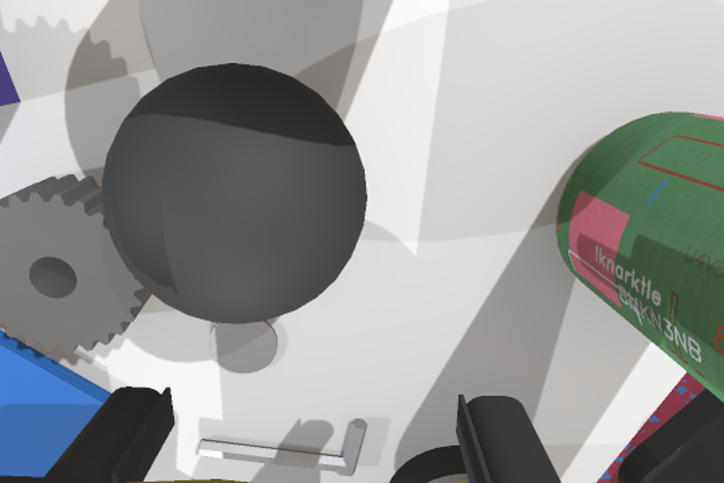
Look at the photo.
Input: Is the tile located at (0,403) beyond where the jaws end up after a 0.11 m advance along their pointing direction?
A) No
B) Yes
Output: A) No
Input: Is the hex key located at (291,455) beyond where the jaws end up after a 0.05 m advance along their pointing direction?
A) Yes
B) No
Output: A) Yes
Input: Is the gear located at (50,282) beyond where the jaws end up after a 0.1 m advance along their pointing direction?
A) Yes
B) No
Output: B) No
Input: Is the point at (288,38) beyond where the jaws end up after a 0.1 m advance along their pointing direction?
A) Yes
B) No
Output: B) No
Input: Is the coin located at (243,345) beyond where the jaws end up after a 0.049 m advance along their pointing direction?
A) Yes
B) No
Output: A) Yes
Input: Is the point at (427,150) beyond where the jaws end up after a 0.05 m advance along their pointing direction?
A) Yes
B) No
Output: A) Yes
